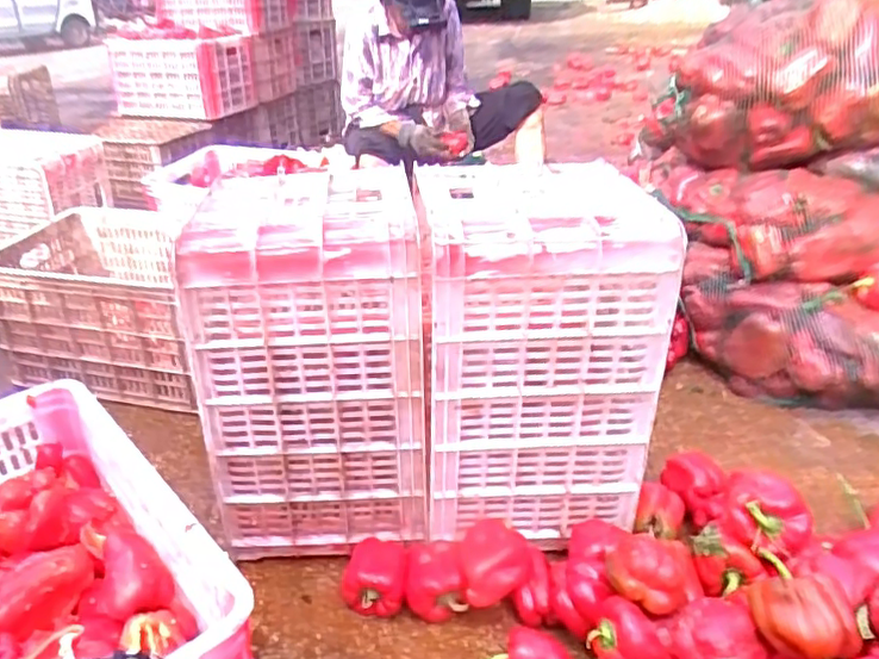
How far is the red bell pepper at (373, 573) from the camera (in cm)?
92.5
